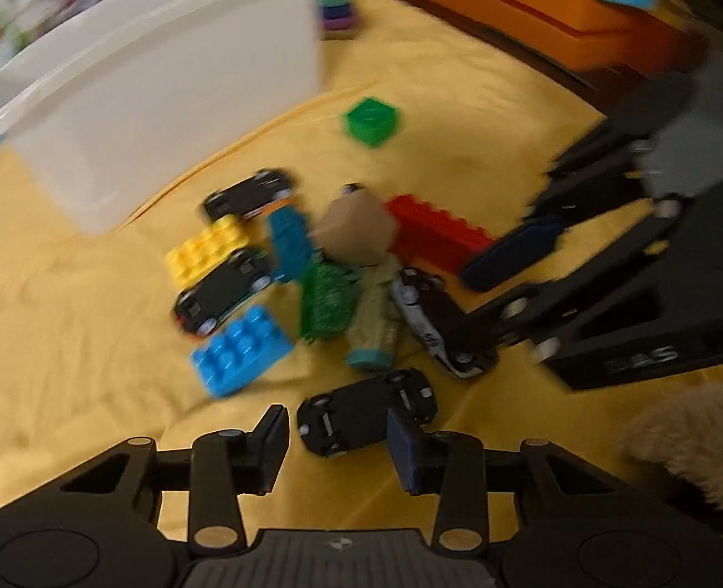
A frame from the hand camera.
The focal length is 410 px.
Operator: Measure the point at <268, 473> to the point at <314, 137>, straight line. I need it in mm.
Robot: 223
Operator: camera to the yellow cloth at pixel <61, 316> distance pls
I need it in mm.
Robot: 199
